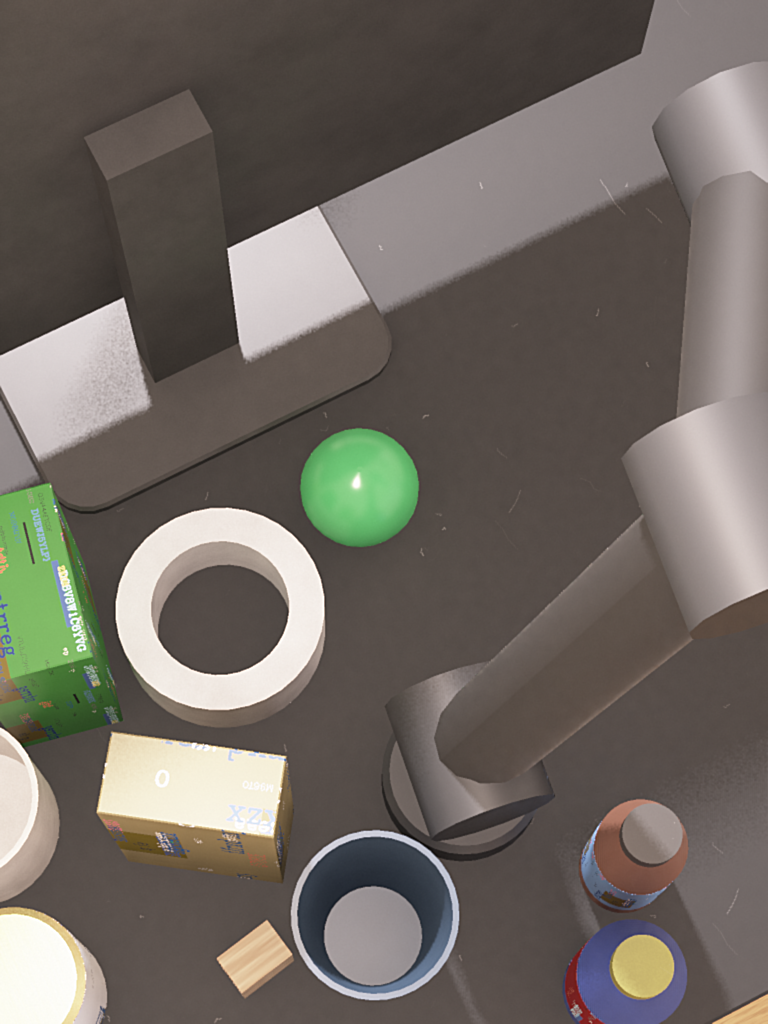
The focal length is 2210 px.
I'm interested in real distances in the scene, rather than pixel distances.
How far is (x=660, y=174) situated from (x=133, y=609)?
0.422 meters

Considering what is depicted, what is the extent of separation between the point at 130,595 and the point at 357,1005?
0.834ft

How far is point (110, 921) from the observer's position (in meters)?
1.208

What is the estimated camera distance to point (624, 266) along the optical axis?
1.327 m

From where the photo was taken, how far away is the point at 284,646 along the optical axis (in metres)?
1.205

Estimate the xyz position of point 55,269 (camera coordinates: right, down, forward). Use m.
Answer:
(-0.171, -0.126, 1.153)

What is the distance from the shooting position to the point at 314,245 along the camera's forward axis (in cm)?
131.7

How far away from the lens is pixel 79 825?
4.012 feet

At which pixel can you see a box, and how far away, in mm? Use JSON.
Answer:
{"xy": [198, 806], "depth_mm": 1063}

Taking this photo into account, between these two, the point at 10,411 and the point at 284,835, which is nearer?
the point at 284,835

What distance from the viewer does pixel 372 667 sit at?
125.2 cm

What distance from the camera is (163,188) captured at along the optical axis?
106.8cm

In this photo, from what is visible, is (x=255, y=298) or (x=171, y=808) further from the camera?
(x=255, y=298)

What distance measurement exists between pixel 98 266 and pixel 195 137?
157 mm

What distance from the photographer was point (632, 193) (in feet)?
4.399

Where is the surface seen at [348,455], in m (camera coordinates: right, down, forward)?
(-0.020, -0.031, 1.220)

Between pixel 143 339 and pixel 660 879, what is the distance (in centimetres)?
40.8

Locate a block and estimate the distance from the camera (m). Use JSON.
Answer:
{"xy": [255, 959], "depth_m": 1.169}

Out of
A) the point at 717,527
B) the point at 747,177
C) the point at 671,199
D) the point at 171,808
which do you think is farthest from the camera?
the point at 671,199
